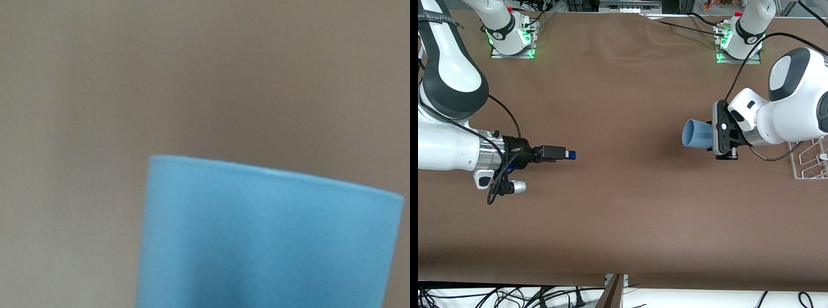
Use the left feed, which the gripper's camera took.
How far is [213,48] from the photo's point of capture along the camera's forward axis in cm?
50.0

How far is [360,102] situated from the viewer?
1.653 feet

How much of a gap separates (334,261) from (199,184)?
0.172 ft

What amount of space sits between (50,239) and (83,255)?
3.1 centimetres

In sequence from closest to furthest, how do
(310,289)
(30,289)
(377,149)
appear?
1. (310,289)
2. (30,289)
3. (377,149)

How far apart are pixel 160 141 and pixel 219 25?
0.465 feet

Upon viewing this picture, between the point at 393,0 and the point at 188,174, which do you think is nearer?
the point at 188,174

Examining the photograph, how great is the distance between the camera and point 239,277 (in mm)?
151

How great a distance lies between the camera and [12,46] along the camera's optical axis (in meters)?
0.479

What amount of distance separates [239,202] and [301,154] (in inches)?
13.63

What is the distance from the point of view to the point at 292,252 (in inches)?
5.83

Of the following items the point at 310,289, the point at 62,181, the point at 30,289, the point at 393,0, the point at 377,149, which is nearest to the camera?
the point at 310,289

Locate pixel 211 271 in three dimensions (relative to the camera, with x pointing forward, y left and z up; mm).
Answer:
(154, -2, -39)

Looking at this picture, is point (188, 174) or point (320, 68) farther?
point (320, 68)

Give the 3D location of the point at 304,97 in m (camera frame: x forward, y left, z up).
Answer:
(0.498, -0.108, 0.061)

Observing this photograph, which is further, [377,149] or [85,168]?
[377,149]

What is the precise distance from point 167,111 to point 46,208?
145 millimetres

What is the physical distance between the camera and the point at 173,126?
0.477 m

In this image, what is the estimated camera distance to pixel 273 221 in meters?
0.147

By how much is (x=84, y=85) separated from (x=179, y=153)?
110 mm

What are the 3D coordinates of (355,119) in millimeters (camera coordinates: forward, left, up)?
(499, -165, 39)

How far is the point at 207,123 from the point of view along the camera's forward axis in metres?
0.481

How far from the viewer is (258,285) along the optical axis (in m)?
0.150
